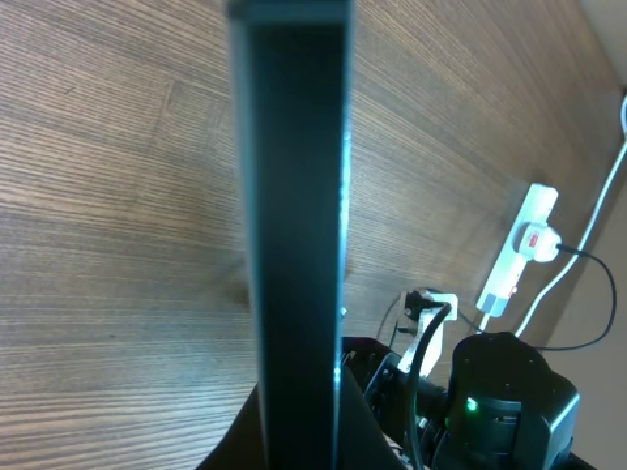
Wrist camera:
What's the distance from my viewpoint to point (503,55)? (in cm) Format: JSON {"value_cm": 46.6}
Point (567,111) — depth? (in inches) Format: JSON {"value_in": 23.8}
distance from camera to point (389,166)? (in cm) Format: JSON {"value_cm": 41.1}
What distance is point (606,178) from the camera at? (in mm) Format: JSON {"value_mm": 805}
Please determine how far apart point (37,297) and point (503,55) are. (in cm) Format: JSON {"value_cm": 49.3}
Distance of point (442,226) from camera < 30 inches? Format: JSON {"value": true}
